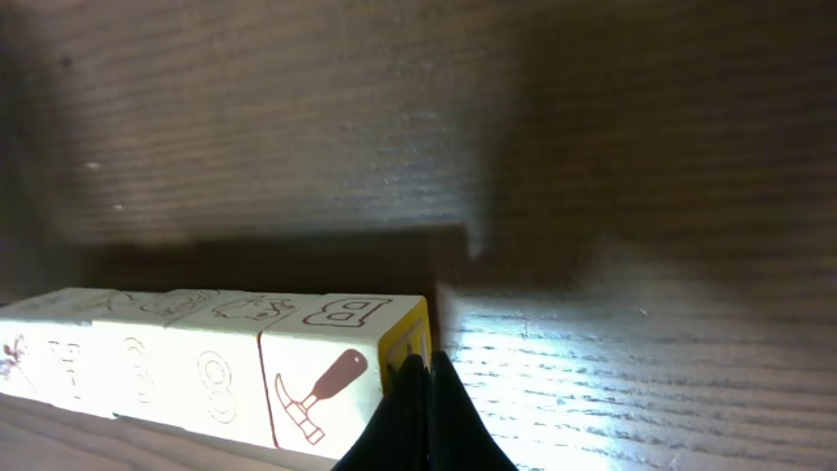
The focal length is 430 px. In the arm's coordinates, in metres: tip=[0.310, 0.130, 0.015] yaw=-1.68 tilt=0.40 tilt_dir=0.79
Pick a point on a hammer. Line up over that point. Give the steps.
Hammer: pixel (347, 368)
Where the gripper would land: (444, 341)
Offset right in the image ~ -0.012 m
Offset up in the image ~ 0.008 m, ignoring height (the point only appears below the landing spot because of the viewpoint)
Image right, in the arm's axes = (cos(yaw), sin(yaw)) = (cos(-1.68), sin(-1.68)) = (-0.109, -0.994)
Image up, in the arm's axes = (-sin(yaw), cos(yaw)) = (0.994, -0.109)
Move = offset right * image right + offset up * image up = -0.012 * (-0.109, -0.994) + 0.008 * (0.994, -0.109) = (0.009, 0.011) m
Goal = tip + move = (0.310, 0.130) + (0.009, 0.011) = (0.319, 0.141) m
Distance to move = sqrt(0.009**2 + 0.011**2) = 0.014 m
Lined up already (within 0.02 m)? 0.014 < 0.02, so yes
